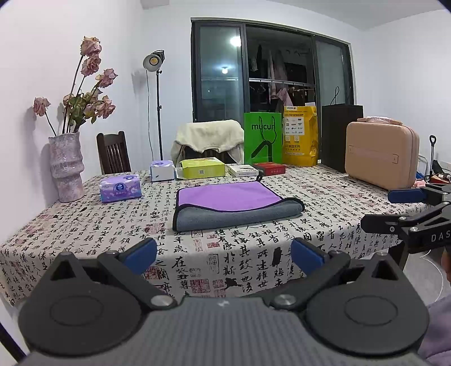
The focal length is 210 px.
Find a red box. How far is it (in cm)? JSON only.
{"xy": [267, 169], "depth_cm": 83.4}
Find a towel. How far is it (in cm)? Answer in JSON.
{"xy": [221, 136], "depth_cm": 176.7}
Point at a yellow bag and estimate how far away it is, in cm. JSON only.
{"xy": [299, 150], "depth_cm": 99.1}
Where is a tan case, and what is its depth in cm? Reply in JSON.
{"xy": [381, 151], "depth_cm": 57.6}
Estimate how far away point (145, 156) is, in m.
2.021
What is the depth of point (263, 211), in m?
0.457
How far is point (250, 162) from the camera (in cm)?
99.9
